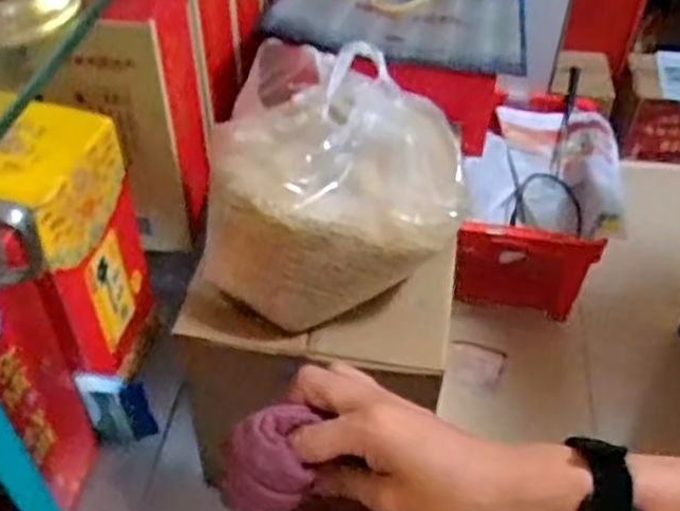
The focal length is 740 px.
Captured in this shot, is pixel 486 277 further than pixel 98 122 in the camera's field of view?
Yes

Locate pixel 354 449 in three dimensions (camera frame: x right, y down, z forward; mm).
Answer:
(8, 104, 400)

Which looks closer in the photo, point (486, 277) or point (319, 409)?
point (319, 409)

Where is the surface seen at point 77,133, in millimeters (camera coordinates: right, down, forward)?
(-199, -93, 568)

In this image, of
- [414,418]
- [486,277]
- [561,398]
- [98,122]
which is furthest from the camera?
[561,398]

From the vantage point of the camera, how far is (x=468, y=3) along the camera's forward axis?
1.021 meters

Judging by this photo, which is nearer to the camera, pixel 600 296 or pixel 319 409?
pixel 319 409

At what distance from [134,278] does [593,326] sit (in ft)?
5.158

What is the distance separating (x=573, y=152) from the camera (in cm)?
208.8

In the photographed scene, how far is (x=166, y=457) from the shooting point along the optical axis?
0.825 m

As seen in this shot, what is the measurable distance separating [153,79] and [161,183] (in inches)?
4.80

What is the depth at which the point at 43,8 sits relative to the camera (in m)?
0.446

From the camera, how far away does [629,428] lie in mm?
2094

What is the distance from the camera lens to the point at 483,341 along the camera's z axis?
1.905m

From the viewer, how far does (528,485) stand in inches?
15.47

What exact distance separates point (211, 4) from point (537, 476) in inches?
26.62

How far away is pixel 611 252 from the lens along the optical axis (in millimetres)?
1846

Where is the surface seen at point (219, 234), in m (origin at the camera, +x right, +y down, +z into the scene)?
(-0.107, -0.018, 0.660)

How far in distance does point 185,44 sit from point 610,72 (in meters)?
2.035

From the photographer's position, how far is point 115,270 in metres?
0.648

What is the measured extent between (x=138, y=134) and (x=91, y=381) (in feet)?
0.805

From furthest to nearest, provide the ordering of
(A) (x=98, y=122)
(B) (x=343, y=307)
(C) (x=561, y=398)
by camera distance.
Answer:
(C) (x=561, y=398), (B) (x=343, y=307), (A) (x=98, y=122)

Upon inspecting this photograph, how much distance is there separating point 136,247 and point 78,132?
5.68 inches
